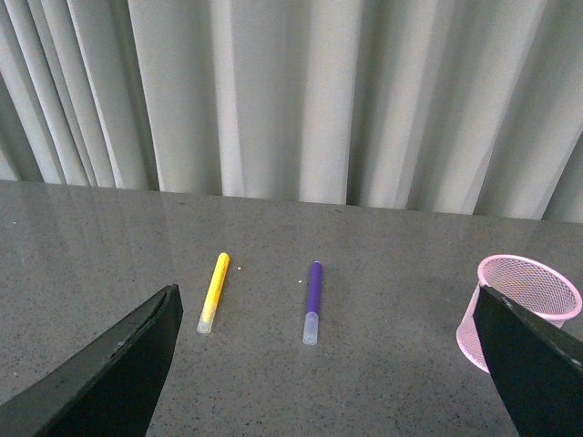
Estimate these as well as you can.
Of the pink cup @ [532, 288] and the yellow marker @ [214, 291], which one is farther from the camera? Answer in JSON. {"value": "yellow marker"}
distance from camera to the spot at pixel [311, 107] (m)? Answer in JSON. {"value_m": 0.593}
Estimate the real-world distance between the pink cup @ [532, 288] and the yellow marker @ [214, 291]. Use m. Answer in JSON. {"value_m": 0.357}
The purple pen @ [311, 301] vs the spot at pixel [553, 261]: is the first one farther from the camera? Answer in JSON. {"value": false}
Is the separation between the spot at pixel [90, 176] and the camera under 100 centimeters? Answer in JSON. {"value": true}
